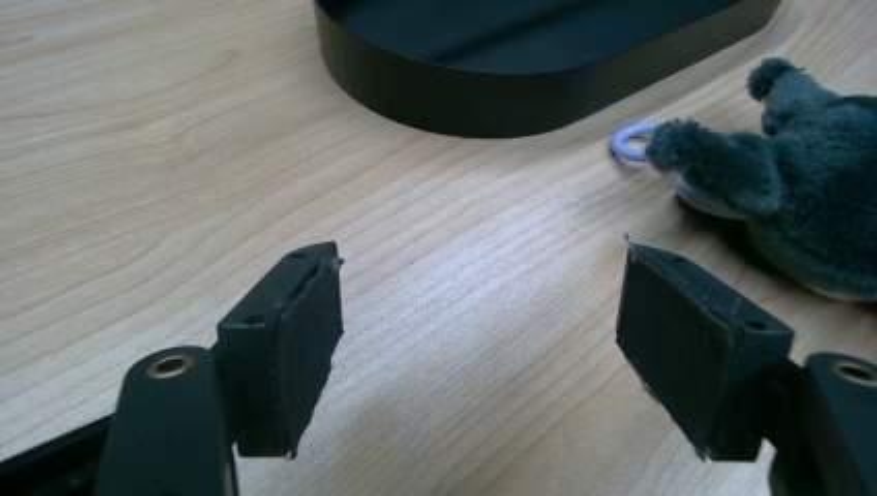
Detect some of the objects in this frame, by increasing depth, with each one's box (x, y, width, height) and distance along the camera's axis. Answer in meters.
dark green plush toy: [645, 58, 232, 244], 0.129 m
purple plastic ring: [610, 122, 48, 41], 0.184 m
black oval tray: [314, 0, 466, 138], 0.210 m

